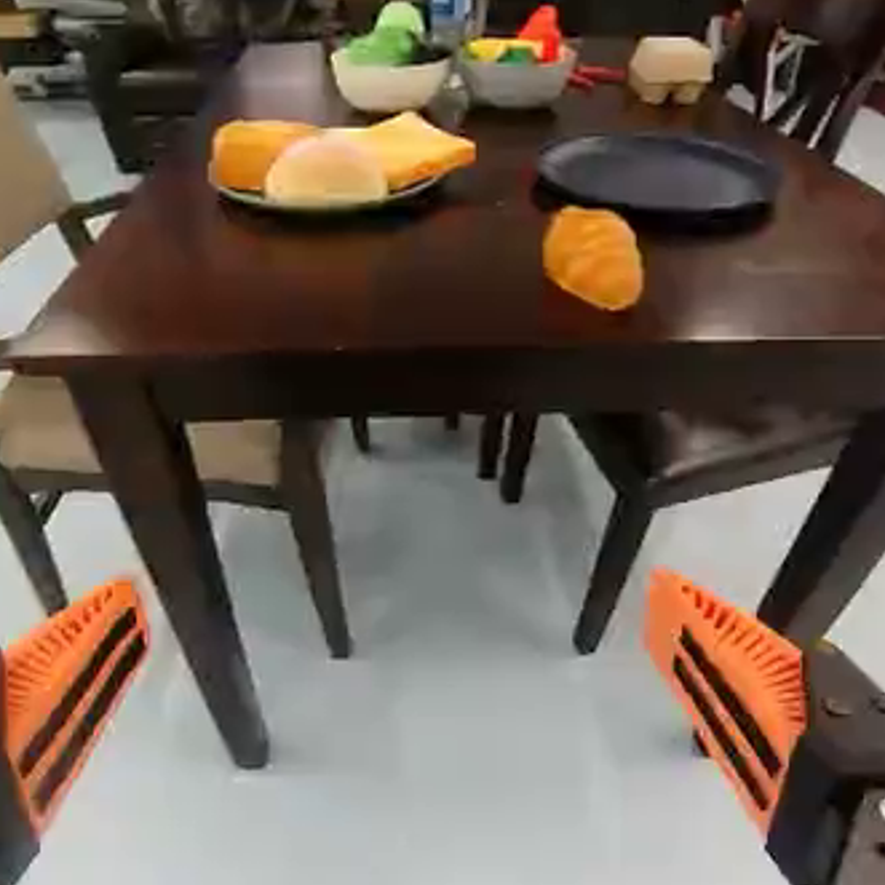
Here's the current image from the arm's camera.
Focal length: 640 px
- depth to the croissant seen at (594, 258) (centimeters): 47.0
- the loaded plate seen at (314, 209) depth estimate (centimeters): 59.7
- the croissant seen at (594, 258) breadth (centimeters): 7.3
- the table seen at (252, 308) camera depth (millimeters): 471
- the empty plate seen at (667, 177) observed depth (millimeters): 697
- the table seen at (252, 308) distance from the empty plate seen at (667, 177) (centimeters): 50.3
